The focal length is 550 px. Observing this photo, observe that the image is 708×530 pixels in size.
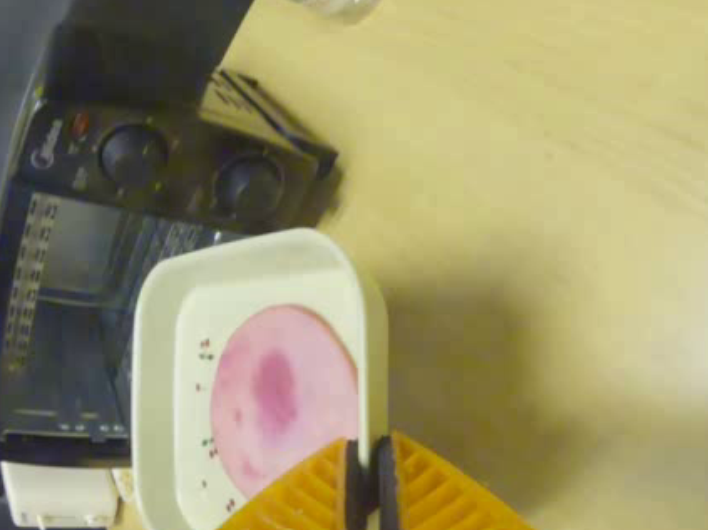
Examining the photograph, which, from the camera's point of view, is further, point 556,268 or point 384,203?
point 384,203

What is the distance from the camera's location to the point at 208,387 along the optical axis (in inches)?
8.36

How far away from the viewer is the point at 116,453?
0.401 metres

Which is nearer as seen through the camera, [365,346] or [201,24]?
[365,346]

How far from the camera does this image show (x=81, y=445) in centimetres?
38.5

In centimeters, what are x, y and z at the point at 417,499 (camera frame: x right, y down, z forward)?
(1.4, 6.2, 11.2)

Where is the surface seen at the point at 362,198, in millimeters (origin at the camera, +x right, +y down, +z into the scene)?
(5, -47, 327)

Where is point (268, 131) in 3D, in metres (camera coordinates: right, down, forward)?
(-0.053, -0.093, 0.317)

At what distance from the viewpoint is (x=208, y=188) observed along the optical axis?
28.8 centimetres

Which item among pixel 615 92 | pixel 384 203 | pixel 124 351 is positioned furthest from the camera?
pixel 124 351

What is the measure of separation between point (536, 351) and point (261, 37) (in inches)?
16.30

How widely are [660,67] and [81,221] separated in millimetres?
546

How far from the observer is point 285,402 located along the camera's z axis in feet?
0.578

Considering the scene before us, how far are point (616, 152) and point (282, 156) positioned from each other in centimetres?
18.3

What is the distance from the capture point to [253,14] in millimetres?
490

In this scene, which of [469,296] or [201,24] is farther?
[201,24]

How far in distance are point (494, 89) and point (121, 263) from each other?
18.37 inches

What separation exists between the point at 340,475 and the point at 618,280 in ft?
0.481

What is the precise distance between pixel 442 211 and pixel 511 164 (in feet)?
0.158

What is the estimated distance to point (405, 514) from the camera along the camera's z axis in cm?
10.5

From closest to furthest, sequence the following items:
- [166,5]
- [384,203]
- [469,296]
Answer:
1. [469,296]
2. [384,203]
3. [166,5]

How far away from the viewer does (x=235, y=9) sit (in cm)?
56.1

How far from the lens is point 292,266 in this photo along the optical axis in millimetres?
182
